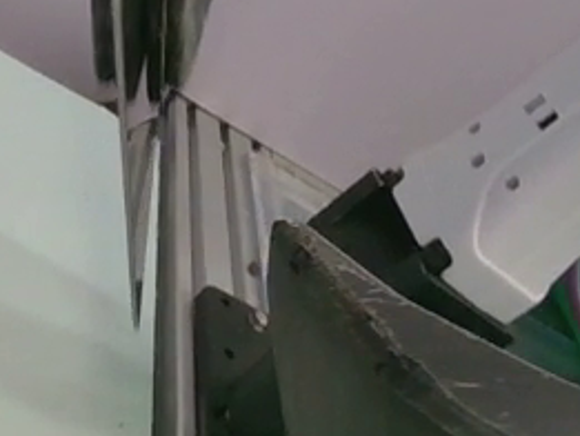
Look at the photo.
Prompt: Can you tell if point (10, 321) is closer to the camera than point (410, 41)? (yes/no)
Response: yes

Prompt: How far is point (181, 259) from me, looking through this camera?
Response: 0.560 meters

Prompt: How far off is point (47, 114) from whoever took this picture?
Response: 0.578 meters

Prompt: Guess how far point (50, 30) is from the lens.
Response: 0.670 meters

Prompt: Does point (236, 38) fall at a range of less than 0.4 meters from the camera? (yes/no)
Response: no

